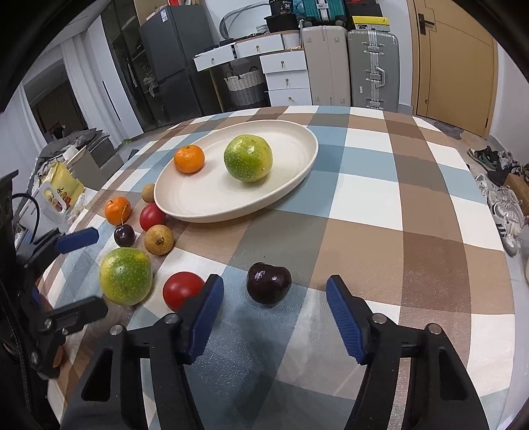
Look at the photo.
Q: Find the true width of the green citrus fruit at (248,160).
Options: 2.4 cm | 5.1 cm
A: 5.1 cm
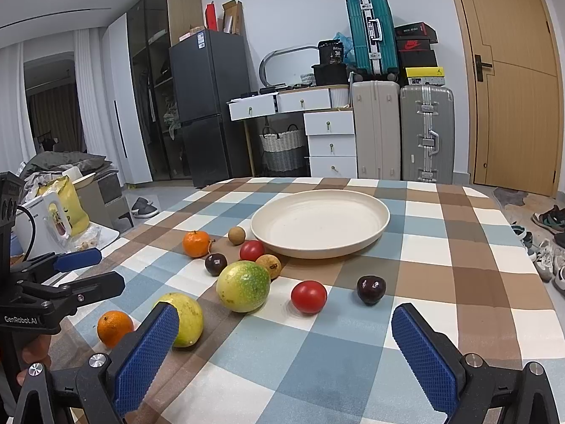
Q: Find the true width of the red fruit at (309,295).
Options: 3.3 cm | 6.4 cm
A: 3.3 cm
